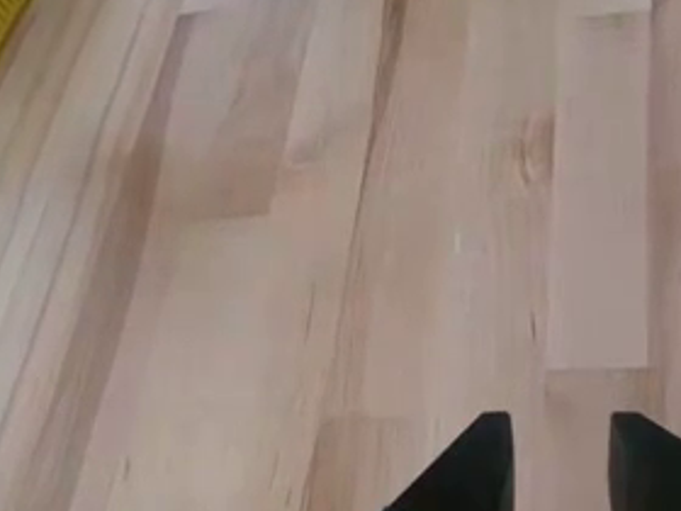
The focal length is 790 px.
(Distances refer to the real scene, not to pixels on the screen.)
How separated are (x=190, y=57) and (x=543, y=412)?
304mm

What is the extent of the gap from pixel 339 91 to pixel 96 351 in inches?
6.92

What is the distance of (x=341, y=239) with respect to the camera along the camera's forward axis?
14.73 inches

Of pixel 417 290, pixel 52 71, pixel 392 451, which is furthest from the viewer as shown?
pixel 52 71

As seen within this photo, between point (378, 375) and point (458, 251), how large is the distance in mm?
65

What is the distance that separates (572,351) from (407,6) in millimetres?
228

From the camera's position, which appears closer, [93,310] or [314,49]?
[93,310]

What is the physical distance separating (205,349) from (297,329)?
4.5 centimetres

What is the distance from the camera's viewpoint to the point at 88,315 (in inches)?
16.12

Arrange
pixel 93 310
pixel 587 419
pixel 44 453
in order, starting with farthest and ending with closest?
pixel 93 310
pixel 44 453
pixel 587 419

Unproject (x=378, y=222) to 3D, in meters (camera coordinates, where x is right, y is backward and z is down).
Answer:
(0.019, -0.371, -0.015)

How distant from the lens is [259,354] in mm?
359

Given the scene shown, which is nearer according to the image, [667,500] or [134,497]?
[667,500]

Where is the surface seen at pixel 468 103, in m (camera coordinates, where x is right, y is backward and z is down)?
(0.063, -0.387, -0.074)

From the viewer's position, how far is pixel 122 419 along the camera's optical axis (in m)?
0.369

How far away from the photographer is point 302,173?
40.4 centimetres

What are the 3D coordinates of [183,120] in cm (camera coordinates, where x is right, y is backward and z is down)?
(-8.2, -45.7, -7.2)

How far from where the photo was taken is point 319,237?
0.379 metres

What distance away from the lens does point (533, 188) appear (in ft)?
1.139

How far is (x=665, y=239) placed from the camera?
12.18 inches

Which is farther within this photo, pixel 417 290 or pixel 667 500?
pixel 417 290

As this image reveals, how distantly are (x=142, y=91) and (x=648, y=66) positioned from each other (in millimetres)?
282

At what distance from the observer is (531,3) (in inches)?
15.96
